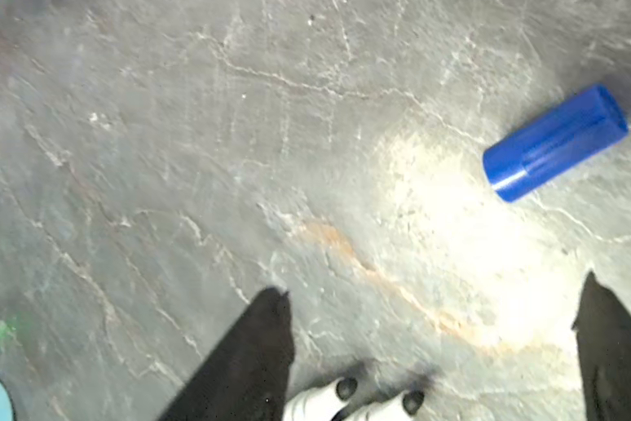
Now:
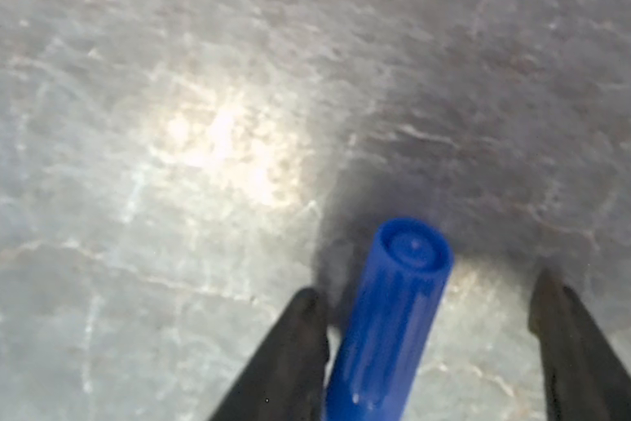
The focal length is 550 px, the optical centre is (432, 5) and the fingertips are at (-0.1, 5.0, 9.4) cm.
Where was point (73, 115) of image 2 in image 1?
[428, 11]
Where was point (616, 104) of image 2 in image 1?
out of view
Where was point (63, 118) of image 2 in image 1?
[421, 12]
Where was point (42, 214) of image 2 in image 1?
[398, 72]
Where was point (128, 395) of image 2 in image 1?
[417, 209]
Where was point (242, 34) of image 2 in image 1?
out of view
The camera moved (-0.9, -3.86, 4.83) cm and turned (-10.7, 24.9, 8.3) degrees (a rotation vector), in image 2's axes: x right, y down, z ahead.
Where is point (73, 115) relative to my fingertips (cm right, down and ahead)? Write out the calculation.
Match in image 1: (428, 11)
Lens distortion: small
Without the rotation = (428, 11) rotated by (10.7, -24.9, -8.3) degrees = (163, -79)
Disparity in y = -79 - 115 = -194 px
Pixels from centre = -79 - 5 = -84 px
Depth = (focal length * move down - pixels from centre * move ahead) / disparity = (550 * (-3.86) - (-84) * 4.83) / (-194) = (-2123 - (-405.72)) / (-194) = -1717.28 / (-194) = 8.9 cm
Right of the camera = (x - centre x) * depth / focal length = (73 - 432) * 8.9 / 550 = -5.8 cm
Down from the camera = (y - centre y) * depth / focal length = (115 - 5) * 8.9 / 550 = 1.8 cm
Offset = (right, down, depth) - fingertips = (-5.8, 1.8, 8.9) - (-0.1, 5.0, 9.4) = (-5.7, -3.2, -0.5) cm
Between the fingers? no
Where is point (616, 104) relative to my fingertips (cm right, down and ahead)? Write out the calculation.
Match in image 1: out of view, so can't triangulate
Depth ~ 8.7 cm
Right of the camera ~ 2.9 cm
Down from the camera ~ 1.4 cm
Offset = (right, down, depth) - fingertips = (2.9, 1.4, 8.7) - (-0.1, 5.0, 9.4) = (3.0, -3.6, -0.7) cm
Between the fingers? no
